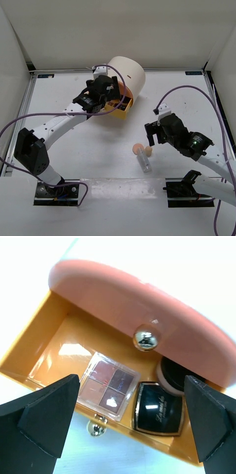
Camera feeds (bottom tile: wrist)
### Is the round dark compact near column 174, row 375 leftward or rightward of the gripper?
right

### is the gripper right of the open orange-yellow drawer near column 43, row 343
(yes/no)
yes

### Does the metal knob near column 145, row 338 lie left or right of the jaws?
right

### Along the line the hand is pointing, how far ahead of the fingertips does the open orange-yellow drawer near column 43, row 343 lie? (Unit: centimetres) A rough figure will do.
8 centimetres

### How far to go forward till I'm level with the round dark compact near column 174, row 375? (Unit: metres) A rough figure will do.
0.05 metres

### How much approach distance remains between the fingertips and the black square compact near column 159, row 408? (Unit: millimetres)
25 millimetres

